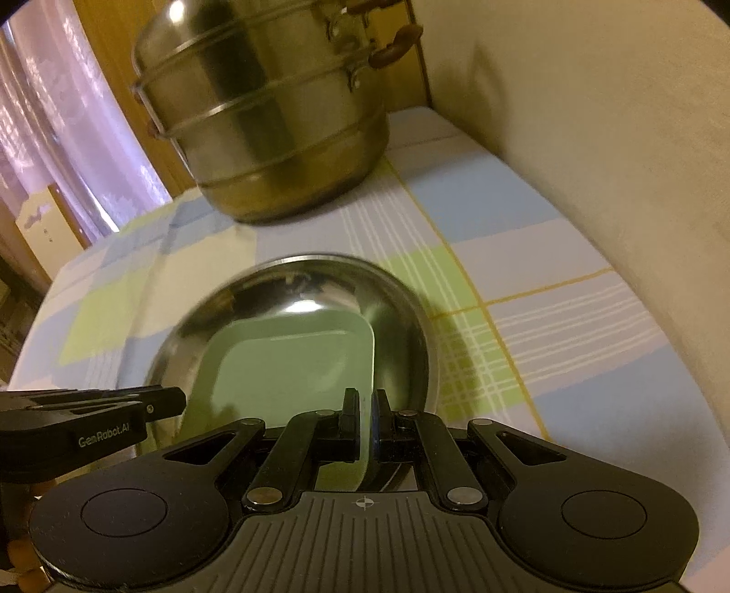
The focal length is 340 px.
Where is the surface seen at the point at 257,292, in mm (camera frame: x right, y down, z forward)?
(-84, -19, 261)

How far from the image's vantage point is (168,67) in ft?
0.727

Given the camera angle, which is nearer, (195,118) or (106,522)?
(106,522)

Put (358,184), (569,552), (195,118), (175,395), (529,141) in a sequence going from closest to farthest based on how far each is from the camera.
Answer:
(569,552) < (175,395) < (195,118) < (529,141) < (358,184)

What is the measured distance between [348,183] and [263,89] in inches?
5.71

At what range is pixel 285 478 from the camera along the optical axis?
62mm

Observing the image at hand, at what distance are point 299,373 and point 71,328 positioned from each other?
16.98 inches

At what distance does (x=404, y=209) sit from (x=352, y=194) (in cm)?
7.4

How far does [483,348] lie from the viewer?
0.212 m

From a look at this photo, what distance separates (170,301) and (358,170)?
256mm

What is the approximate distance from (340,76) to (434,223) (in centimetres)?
17.2

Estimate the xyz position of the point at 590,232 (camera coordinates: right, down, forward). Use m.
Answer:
(0.202, -0.075, 0.250)

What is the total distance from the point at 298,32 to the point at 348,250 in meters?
0.213

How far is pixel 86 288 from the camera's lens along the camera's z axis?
445mm

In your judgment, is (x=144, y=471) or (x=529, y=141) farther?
(x=529, y=141)

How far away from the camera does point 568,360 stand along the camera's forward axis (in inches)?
7.42

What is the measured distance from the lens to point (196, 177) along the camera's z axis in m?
0.340

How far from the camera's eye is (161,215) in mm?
513

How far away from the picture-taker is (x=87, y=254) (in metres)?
0.540

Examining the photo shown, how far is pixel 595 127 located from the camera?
18.9cm

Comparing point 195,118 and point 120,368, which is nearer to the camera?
point 195,118

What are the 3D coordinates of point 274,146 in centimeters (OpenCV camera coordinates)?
(-8.5, -16.4, 29.4)

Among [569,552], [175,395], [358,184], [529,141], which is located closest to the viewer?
[569,552]
